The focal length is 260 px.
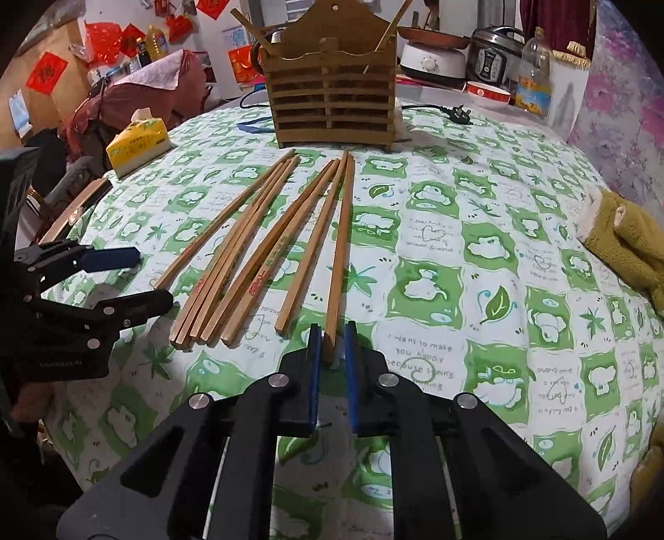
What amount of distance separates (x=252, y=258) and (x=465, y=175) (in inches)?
8.39

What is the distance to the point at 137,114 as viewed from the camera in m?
0.299

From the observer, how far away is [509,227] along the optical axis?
16.8cm

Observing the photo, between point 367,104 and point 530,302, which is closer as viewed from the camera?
point 530,302

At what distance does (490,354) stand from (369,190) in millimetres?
157

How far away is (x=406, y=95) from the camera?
1.684 feet

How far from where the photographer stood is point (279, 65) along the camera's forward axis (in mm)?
210

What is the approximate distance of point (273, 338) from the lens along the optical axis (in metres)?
0.129

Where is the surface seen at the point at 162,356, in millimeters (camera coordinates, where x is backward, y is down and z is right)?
(-119, 53, -100)

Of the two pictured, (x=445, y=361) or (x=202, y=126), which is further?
(x=202, y=126)

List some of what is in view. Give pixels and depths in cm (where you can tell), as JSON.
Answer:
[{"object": "slatted wooden utensil holder", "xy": [332, 104], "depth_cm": 23.8}, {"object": "plush toy", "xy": [623, 233]}]

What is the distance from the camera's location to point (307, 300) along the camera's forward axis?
0.143 metres

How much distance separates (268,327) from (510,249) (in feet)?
0.565

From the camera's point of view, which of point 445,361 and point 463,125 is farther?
point 463,125

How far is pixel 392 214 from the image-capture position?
185 millimetres

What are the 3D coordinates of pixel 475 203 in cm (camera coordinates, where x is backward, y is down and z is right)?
(-18.9, -5.3, 12.2)

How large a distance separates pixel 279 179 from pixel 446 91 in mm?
667

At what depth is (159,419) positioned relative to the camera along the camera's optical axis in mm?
93
